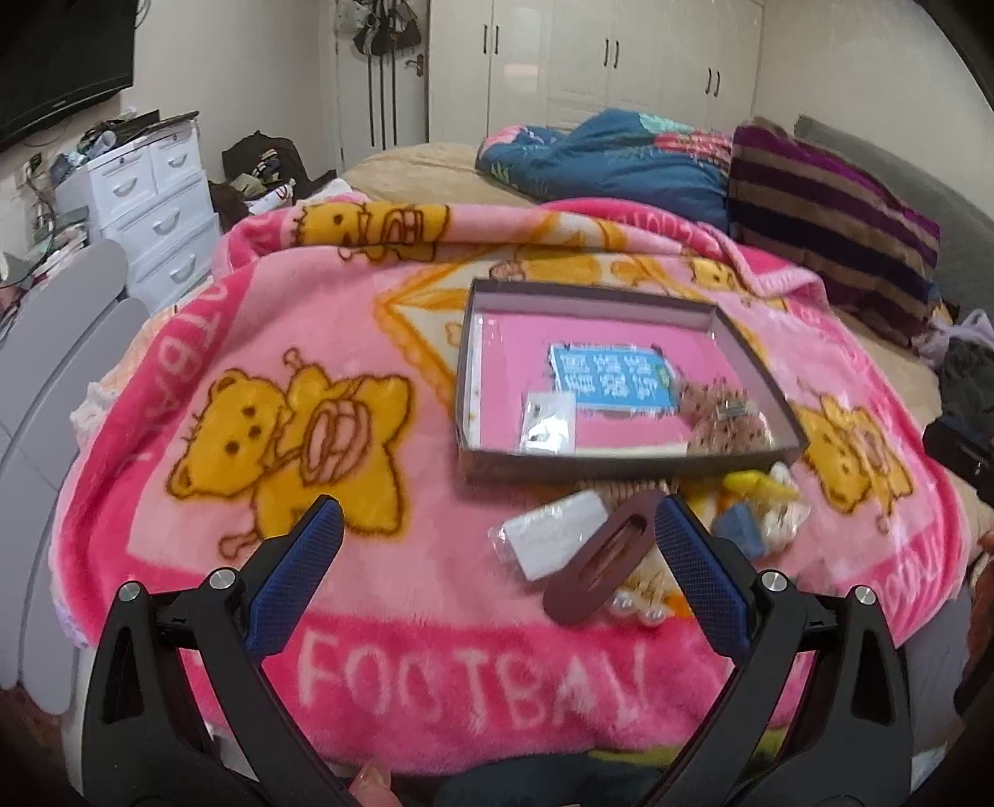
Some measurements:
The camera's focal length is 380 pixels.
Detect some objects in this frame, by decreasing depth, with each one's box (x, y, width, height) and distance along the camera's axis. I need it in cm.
1. blue floral quilt: [476, 109, 255, 123], 57.1 cm
2. blue printed card: [550, 344, 128, 70], 34.4 cm
3. brown spotted scrunchie: [680, 377, 93, 77], 27.8 cm
4. white card: [501, 490, 108, 91], 21.3 cm
5. mauve hair claw clip: [543, 490, 123, 136], 19.4 cm

